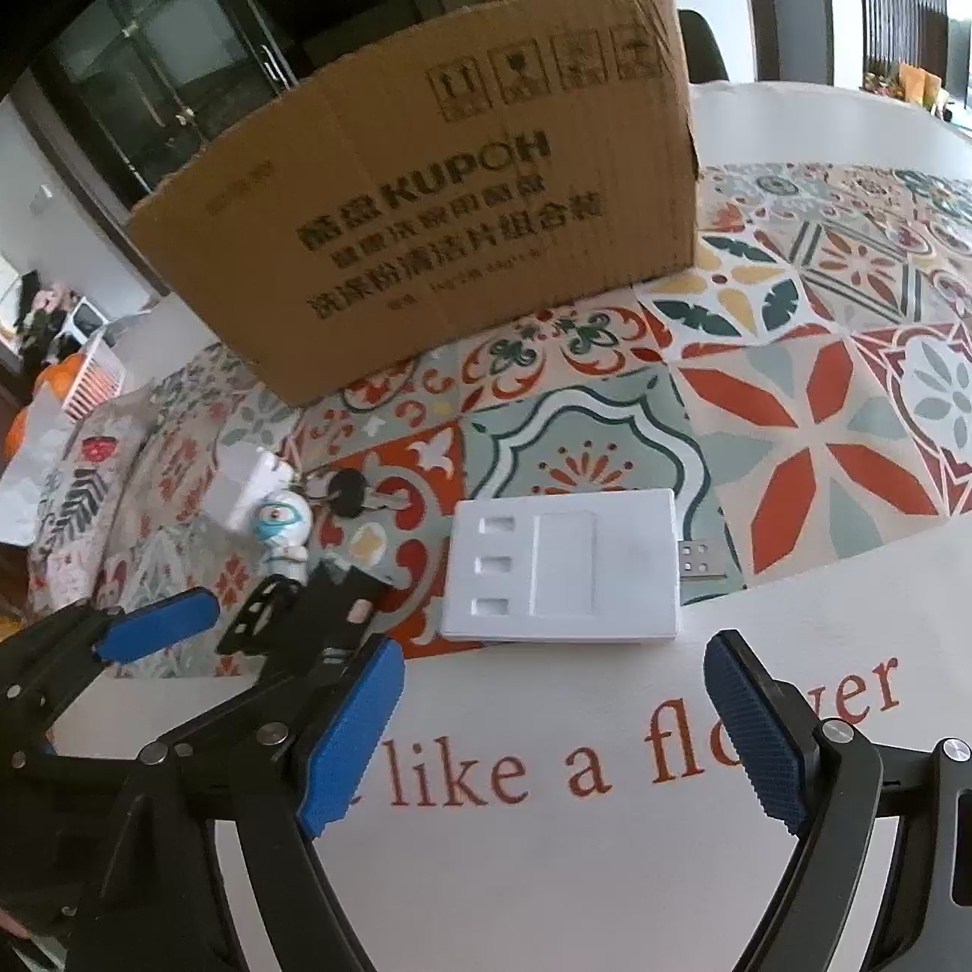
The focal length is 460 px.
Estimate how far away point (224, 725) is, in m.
0.090
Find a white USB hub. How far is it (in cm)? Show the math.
Pixel: (564, 565)
Endpoints: (448, 565), (680, 565)
Apparent span = 680 − 448 = 232 px
Actual span ≈ 7.5 cm
Depth = focal length × actual span / apparent span = 460 × 7.5 / 232 = 14.9 cm
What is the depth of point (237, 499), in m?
0.177
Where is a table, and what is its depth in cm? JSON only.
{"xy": [920, 674], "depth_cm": 11.4}
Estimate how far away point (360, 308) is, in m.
0.181
